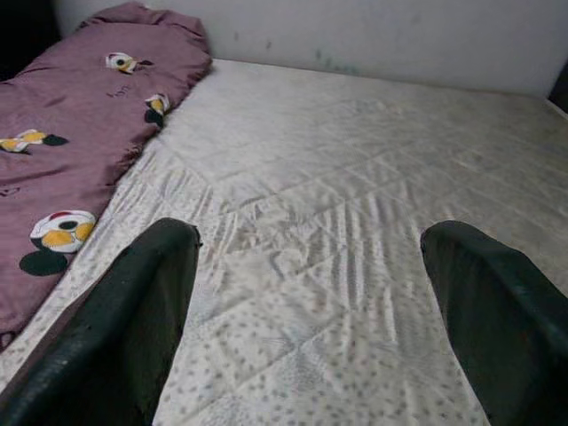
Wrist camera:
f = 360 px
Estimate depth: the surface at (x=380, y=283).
552 millimeters

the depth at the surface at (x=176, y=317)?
85 millimeters

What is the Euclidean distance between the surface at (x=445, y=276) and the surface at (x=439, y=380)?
422 millimeters

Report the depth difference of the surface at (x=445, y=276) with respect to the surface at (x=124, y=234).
-498 millimeters

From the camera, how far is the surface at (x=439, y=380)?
440 millimeters

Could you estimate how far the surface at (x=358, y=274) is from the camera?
563 millimeters

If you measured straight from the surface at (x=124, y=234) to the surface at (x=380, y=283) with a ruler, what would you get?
417 millimeters

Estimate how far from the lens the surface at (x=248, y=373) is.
427 millimeters

